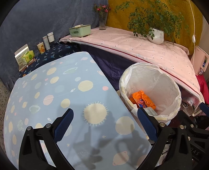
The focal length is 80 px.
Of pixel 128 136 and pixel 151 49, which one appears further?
pixel 151 49

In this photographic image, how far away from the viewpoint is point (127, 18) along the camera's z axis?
0.734m

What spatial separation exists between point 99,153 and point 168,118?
0.643ft

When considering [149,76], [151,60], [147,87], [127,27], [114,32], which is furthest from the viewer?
[127,27]

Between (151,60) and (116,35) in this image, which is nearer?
(151,60)

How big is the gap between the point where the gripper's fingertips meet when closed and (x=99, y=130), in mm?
88

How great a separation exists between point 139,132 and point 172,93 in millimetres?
230

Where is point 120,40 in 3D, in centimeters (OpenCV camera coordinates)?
(12.2, -33.8, 53.1)

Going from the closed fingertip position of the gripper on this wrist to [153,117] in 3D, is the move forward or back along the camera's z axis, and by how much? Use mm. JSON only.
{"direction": "back", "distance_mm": 54}

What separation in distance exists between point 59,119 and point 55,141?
0.093ft

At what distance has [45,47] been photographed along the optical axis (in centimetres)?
71.6

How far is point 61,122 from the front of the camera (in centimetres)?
7.3

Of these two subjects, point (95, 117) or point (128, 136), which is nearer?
point (128, 136)

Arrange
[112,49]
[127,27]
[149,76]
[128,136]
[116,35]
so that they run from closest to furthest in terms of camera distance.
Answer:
[128,136], [149,76], [112,49], [116,35], [127,27]

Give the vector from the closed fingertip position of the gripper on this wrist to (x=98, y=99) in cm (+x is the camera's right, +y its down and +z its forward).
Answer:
(-1.7, 0.9, 10.3)

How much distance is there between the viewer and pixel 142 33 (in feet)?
1.759

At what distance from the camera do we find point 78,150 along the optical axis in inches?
5.32

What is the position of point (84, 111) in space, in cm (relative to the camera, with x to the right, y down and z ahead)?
(-5.7, 7.4, 20.9)

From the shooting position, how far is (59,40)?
828mm

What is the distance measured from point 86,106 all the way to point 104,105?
5.2 cm

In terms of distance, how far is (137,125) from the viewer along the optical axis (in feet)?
0.571

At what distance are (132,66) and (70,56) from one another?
374 mm

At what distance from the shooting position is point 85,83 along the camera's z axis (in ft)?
0.922

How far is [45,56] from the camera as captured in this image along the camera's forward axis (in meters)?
0.600

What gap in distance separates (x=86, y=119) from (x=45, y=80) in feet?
0.937

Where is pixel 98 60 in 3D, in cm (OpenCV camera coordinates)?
(-6.5, -24.6, 78.8)

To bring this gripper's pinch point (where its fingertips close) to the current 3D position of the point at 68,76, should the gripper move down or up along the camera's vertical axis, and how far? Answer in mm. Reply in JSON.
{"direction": "up", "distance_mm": 69}
